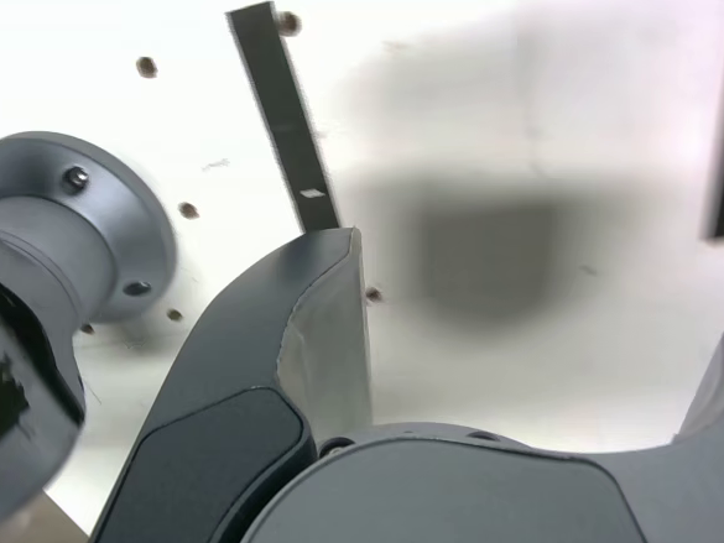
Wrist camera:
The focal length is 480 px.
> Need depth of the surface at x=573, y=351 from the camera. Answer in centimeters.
I'd estimate 27 centimeters.
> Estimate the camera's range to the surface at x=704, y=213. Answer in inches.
Depth: 9 inches.
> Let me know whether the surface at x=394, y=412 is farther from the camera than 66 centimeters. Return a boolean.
false
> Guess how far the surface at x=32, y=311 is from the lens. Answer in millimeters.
Roughly 176 millimeters.
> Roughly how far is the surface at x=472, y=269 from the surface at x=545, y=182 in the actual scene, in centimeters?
Close to 5 centimeters.
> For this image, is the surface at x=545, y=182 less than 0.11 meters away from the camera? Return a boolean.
false
